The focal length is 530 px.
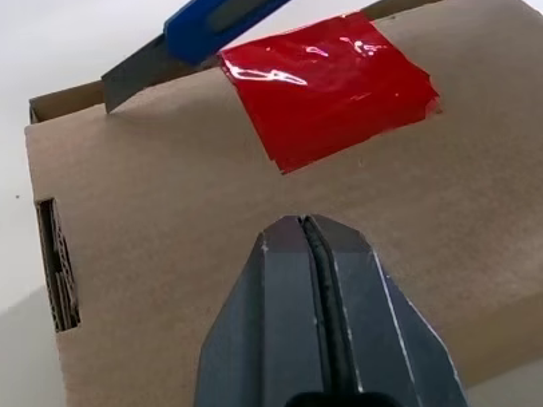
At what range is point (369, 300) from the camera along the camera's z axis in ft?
0.218

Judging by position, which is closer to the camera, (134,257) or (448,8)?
(134,257)

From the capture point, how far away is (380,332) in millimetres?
63

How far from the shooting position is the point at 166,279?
10.9 centimetres

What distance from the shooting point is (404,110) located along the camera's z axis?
13.9 cm

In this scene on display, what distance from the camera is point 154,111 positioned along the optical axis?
14.6 centimetres

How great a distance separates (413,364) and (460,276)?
50 mm

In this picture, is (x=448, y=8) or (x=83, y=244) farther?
(x=448, y=8)

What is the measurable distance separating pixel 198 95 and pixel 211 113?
11 mm

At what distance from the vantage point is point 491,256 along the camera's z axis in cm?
10.9

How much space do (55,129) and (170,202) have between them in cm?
4.5

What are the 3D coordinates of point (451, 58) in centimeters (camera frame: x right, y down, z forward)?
(5.3, -4.3, 15.6)

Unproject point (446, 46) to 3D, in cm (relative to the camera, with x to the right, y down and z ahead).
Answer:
(5.3, -4.8, 16.0)

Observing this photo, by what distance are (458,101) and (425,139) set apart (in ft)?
0.064

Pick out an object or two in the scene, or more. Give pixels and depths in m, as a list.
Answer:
- tape (325,85): 0.143 m

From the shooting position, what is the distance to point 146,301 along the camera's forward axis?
4.13 inches

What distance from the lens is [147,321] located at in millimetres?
102
